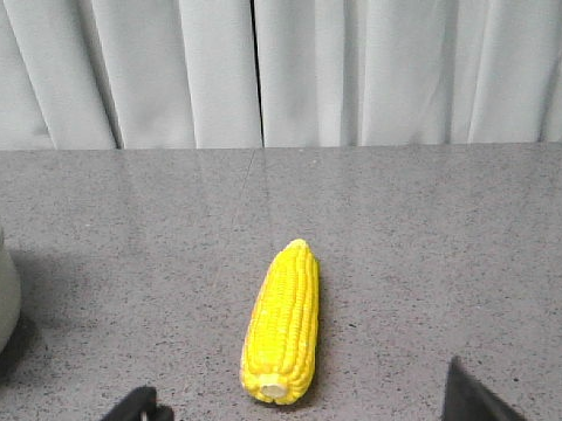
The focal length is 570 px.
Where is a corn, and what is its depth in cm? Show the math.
Pixel: (281, 333)
Edges: (251, 319), (317, 324)
Size in pixels = sqrt((317 - 251)**2 + (324 - 319)**2) = 66 px
Physical size ~ 4.8 cm
Depth = focal length * physical size / size in pixels = 570 * 4.8 / 66 = 41.5 cm
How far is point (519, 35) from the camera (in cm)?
66.1
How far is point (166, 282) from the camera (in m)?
0.529
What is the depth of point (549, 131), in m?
0.738
